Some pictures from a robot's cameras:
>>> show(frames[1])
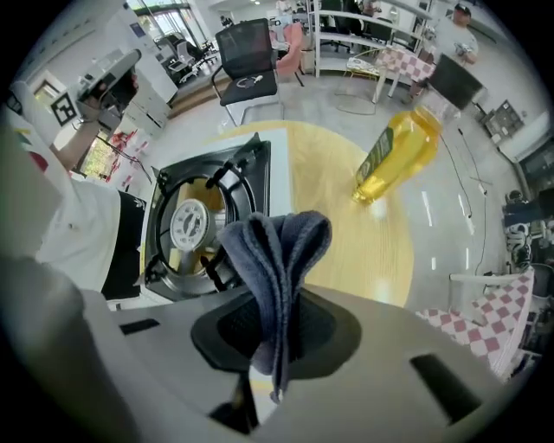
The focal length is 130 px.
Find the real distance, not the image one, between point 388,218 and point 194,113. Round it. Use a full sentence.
Between point 388,218 and point 194,113, the distance is 2.7m.
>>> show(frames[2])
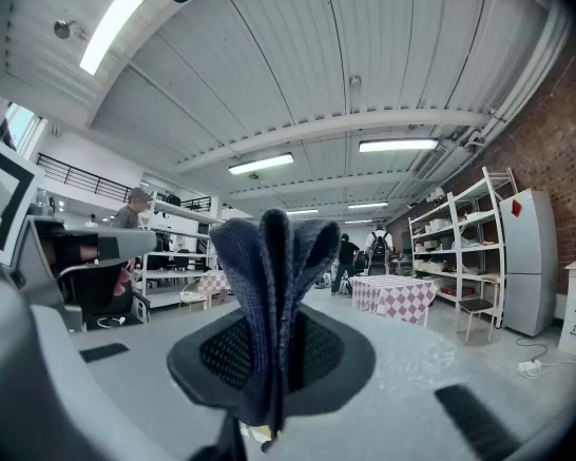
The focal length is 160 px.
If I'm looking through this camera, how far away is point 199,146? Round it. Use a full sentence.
The camera sees point 199,146 at a depth of 2.3m.
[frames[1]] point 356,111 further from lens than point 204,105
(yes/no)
No
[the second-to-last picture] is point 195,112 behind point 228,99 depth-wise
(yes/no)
Yes
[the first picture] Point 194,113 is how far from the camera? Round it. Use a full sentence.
Point 194,113 appears at a camera distance of 1.6m.
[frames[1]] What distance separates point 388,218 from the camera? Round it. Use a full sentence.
The estimated depth of point 388,218 from the camera is 0.2m.
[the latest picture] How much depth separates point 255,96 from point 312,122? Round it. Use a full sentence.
The extra depth of point 312,122 over point 255,96 is 0.4m.
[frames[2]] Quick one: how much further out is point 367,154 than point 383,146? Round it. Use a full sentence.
The range offset of point 367,154 beyond point 383,146 is 0.8m.
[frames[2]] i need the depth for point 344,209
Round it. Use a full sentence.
In camera coordinates, point 344,209 has a depth of 5.4m.
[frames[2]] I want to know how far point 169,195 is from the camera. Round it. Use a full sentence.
Seen from the camera, point 169,195 lies at a depth of 2.5m.
